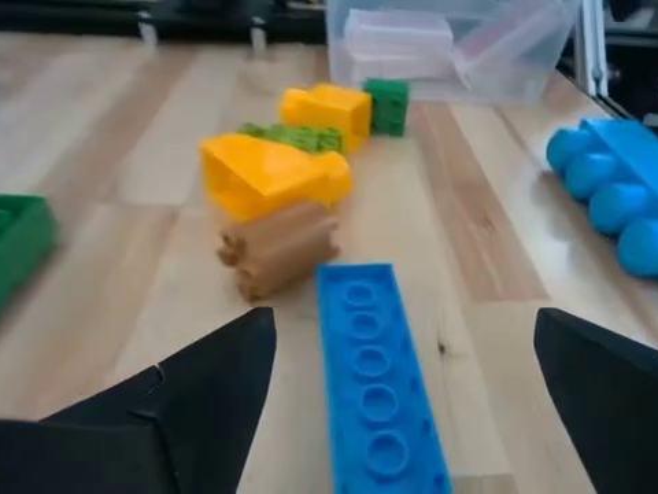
Query: Less than 6.5 cm from the camera: is that where the long flat blue brick at (x=376, y=378) is?
1: Yes
2: No
Result: 2
Query: Find the distance between the spot at (x=246, y=187) and the camera.
1: 9 cm
2: 6 cm
3: 21 cm
4: 14 cm
Result: 3
Query: What's the camera's distance to the spot at (x=324, y=357)?
1: 8 cm
2: 15 cm
Result: 2
Query: Please give distance of the long flat blue brick at (x=376, y=378) from the spot at (x=77, y=73).
1: 60 cm
2: 38 cm
Result: 2
Query: Looking at this photo, is the spot at (x=77, y=73) or the spot at (x=321, y=362) farther from where the picture was taken?
1: the spot at (x=321, y=362)
2: the spot at (x=77, y=73)
Result: 2
Query: Estimate depth: the spot at (x=2, y=362).
1: 17 cm
2: 26 cm
Result: 1
